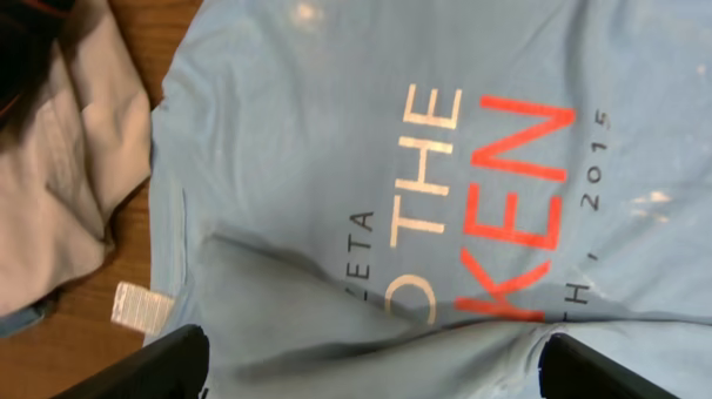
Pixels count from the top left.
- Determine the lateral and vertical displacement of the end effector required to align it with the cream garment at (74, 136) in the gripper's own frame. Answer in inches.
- The in-plane displacement from the gripper axis to the cream garment at (74, 136) amounts to 6.2 in left and 0.8 in up.
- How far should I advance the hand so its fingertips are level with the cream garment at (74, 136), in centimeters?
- The fingertips would come level with the cream garment at (74, 136) after a forward move of 12.5 cm.
